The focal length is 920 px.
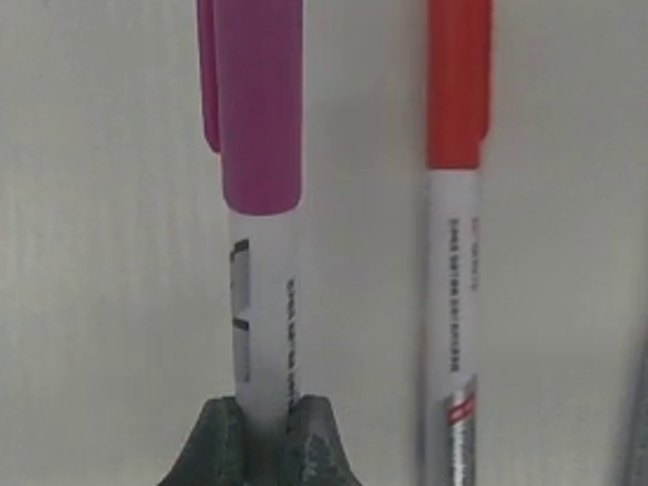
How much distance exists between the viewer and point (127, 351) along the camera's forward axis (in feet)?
0.59

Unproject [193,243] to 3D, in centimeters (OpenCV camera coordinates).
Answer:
(-2.6, 0.0, 17.9)

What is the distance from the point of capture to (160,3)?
175 mm

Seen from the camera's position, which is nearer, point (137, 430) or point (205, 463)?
point (205, 463)

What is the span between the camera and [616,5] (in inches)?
7.51

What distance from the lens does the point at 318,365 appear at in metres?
0.18

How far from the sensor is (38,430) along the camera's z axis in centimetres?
17.7

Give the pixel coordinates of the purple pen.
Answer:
(259, 163)

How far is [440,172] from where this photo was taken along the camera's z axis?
180 mm

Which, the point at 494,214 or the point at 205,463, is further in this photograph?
the point at 494,214

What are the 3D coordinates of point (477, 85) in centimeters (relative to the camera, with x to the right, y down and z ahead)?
(3.0, -3.0, 17.8)

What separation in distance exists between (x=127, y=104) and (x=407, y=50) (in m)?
0.06

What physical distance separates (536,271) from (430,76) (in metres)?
0.05

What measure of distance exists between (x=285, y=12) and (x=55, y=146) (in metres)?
0.08

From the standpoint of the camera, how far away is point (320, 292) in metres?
0.18

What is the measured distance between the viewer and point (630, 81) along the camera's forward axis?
19.2cm

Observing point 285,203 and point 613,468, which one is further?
point 613,468

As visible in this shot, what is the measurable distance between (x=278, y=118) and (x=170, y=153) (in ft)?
0.21
